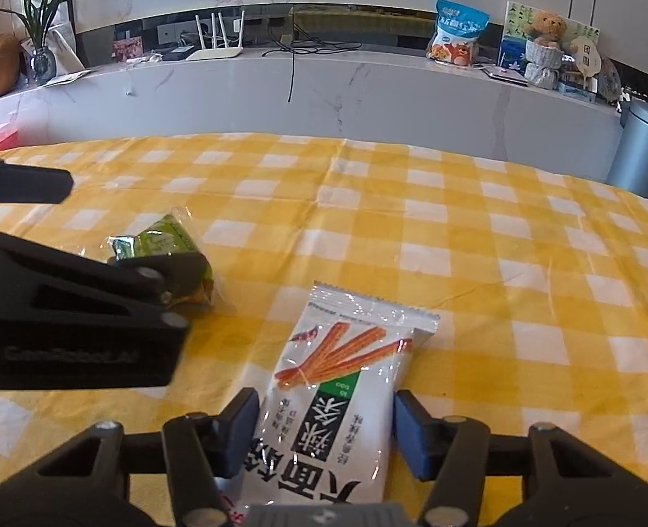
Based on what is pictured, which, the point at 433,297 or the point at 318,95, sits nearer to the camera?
the point at 433,297

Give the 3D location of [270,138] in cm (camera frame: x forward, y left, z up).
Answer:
(38.8, 5.2, 12.3)

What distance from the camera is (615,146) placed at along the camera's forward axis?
116.7 centimetres

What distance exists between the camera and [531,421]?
0.15m

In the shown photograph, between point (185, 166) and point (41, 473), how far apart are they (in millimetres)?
315

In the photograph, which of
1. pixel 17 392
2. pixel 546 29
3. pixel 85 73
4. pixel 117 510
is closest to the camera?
pixel 117 510

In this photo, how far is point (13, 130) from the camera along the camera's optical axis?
145.3 cm

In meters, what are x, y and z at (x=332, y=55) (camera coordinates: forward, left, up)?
(1.279, -0.028, 0.710)

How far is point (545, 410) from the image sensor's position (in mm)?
157

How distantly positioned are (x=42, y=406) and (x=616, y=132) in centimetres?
161.8

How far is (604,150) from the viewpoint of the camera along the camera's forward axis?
1188 millimetres

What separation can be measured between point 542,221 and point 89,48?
2.04 metres

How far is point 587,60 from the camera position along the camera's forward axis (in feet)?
3.78

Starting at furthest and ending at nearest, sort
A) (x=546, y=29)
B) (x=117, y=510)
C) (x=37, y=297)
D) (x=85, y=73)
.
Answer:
1. (x=85, y=73)
2. (x=546, y=29)
3. (x=37, y=297)
4. (x=117, y=510)

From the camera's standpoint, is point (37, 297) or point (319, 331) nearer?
point (37, 297)

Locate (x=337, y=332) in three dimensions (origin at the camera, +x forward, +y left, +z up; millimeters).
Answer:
(159, -5, -26)

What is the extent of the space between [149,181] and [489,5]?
1449mm

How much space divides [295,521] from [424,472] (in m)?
0.05

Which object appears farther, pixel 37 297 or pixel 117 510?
pixel 37 297

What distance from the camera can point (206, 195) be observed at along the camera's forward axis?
296 mm

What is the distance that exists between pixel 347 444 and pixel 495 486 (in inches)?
2.37

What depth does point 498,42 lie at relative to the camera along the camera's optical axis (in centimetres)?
128.2

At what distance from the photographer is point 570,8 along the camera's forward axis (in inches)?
43.86
